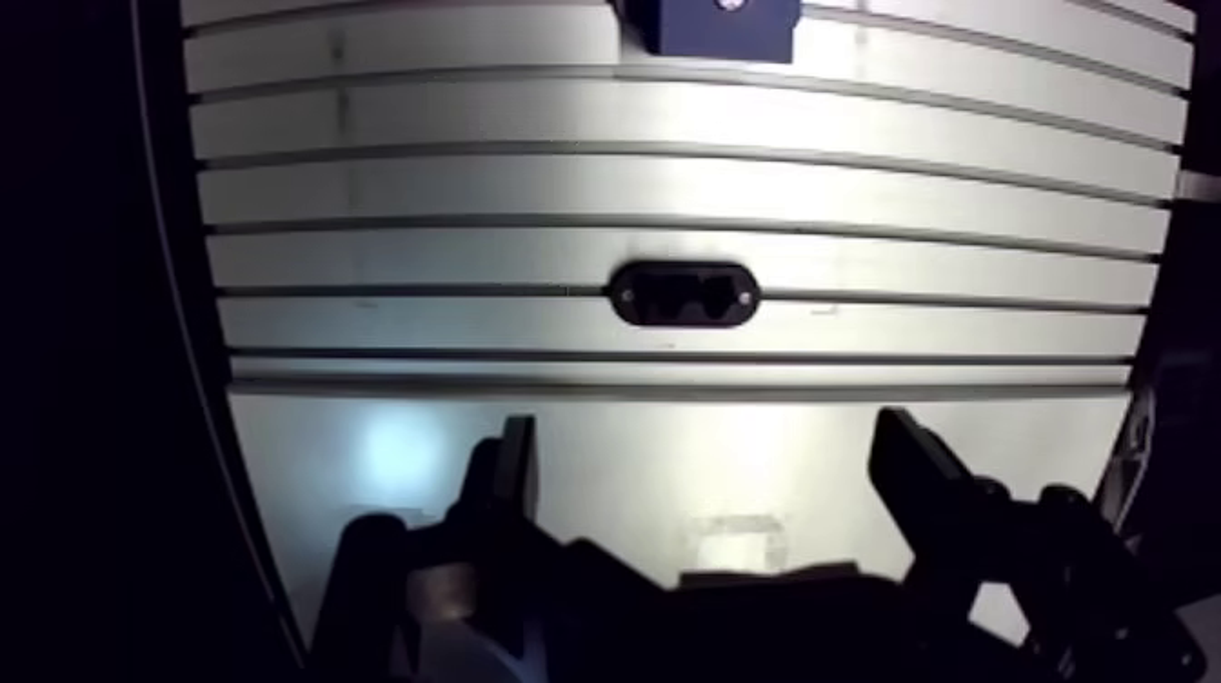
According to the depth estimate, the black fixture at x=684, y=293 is 47.1 cm from the camera.
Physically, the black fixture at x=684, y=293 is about 11.0 cm in length.
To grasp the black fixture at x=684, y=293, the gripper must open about 4.6 cm.
